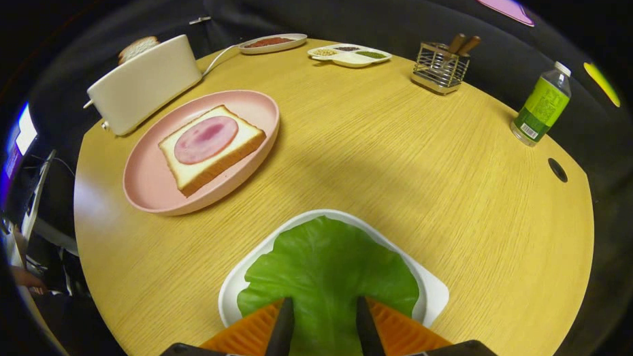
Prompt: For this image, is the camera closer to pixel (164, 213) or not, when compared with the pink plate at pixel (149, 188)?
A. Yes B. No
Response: A.

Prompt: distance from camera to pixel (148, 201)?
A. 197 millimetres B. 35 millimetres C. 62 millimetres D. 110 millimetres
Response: A.

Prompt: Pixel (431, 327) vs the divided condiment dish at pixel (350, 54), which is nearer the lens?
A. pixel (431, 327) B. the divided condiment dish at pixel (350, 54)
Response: A.

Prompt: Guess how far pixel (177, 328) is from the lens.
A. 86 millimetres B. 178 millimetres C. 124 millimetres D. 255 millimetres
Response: C.

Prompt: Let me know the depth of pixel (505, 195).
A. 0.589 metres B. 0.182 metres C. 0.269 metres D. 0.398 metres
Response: B.

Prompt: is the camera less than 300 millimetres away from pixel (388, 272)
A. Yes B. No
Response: A.

